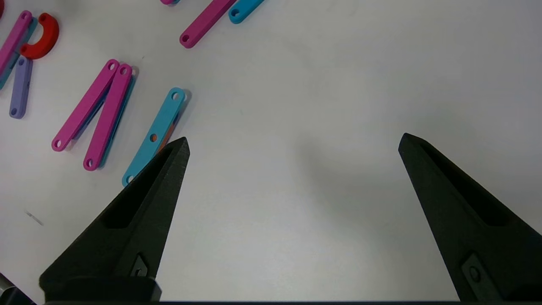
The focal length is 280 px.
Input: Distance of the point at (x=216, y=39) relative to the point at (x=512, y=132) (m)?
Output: 0.294 metres
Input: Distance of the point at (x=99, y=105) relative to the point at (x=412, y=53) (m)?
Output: 0.347 metres
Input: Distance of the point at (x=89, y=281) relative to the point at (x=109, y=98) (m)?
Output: 0.307 metres
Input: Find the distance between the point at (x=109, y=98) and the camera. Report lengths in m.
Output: 0.316 metres
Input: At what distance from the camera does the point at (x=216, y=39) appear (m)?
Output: 0.309 metres
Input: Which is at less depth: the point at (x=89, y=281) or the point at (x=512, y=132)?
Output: The point at (x=89, y=281)
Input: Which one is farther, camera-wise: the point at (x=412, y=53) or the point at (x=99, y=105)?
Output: The point at (x=99, y=105)
